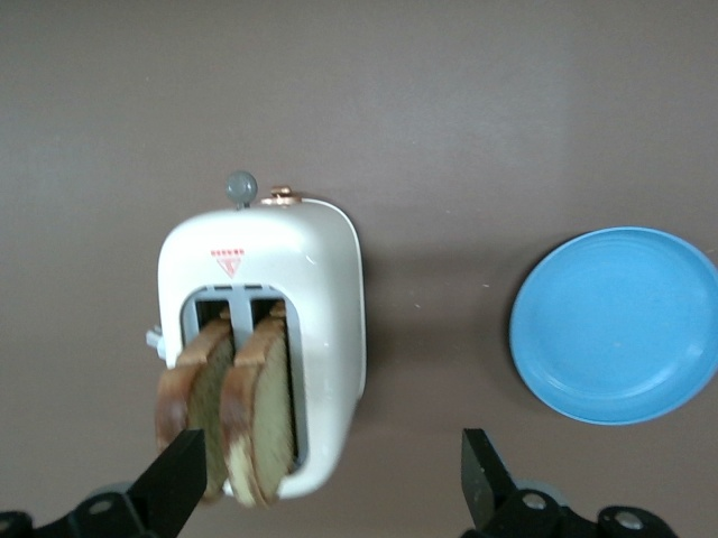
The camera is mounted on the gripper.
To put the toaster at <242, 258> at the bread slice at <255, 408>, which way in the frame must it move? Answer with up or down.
Down

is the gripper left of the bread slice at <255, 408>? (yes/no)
No

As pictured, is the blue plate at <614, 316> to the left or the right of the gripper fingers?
Right

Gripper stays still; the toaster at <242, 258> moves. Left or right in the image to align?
Right

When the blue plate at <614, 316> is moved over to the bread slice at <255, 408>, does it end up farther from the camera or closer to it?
Closer

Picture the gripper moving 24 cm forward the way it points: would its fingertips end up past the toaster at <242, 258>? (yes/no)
Yes

